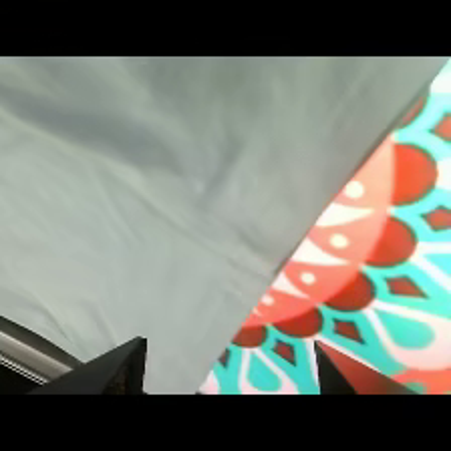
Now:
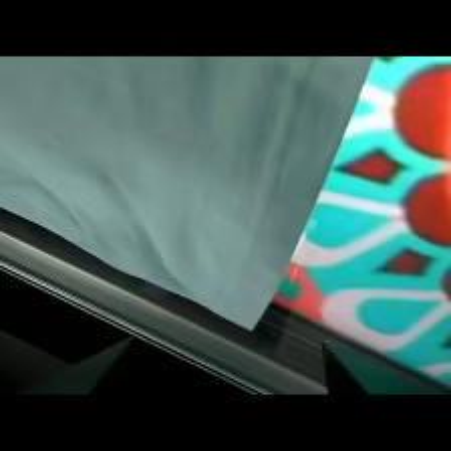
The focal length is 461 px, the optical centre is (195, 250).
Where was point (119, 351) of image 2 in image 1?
on the gripper
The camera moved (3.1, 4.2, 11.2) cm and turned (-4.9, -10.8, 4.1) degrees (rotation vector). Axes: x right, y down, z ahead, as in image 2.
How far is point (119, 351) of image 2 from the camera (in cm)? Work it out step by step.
Match in image 1: it moves with the camera, so can't triangulate
Depth by eye ~ 14.1 cm
